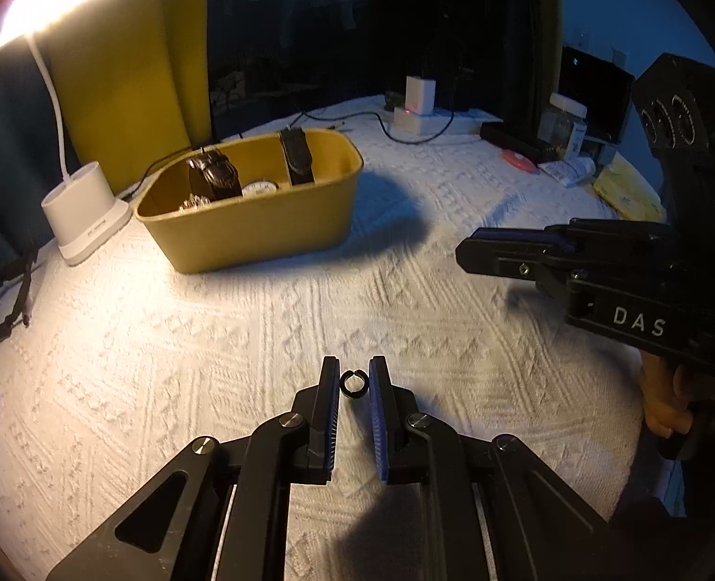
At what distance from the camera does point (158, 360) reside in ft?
0.453

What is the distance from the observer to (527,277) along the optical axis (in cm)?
11.3

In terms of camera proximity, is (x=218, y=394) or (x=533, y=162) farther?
(x=533, y=162)

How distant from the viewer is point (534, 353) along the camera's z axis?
14.5 centimetres

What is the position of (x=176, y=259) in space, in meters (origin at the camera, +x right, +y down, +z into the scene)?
(-0.126, -0.022, 0.172)

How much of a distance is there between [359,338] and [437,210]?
0.464ft

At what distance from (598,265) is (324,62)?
556 millimetres

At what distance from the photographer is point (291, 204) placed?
6.32 inches

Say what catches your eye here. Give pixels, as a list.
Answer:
- dark ring (353, 384)

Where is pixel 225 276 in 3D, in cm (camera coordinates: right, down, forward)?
(-9.0, -0.9, 18.4)

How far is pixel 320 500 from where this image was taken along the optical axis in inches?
3.89

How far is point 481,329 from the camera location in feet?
0.518

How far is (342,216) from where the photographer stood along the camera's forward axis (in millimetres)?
187

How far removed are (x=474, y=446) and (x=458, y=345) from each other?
8.5 cm

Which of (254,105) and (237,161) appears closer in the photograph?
(237,161)

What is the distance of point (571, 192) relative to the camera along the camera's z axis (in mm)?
286

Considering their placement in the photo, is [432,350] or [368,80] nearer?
[432,350]

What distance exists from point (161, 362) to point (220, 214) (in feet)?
0.310
